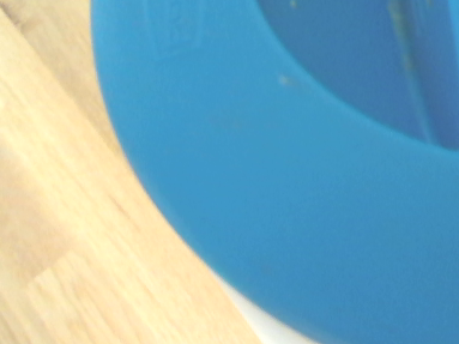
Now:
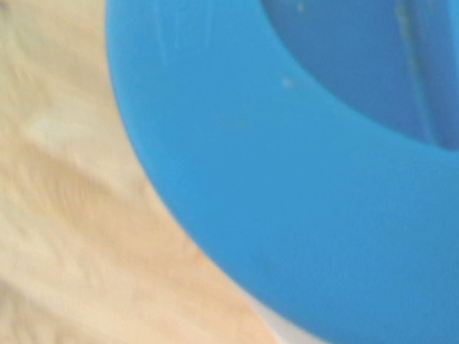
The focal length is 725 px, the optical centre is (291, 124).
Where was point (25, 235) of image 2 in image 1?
out of view
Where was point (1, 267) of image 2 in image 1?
out of view
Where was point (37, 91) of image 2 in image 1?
out of view
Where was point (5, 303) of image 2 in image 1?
out of view
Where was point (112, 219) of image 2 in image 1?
out of view
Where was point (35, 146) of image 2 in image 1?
out of view
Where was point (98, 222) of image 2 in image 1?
out of view
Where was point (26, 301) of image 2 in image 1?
out of view
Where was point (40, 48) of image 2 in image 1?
out of view
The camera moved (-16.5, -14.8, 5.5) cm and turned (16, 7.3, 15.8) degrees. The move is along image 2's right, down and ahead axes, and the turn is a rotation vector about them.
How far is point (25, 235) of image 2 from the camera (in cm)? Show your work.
In image 1: out of view, so can't triangulate
Depth: about 54.7 cm
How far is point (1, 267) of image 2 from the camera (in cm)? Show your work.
In image 1: out of view, so can't triangulate
Depth: about 53.4 cm
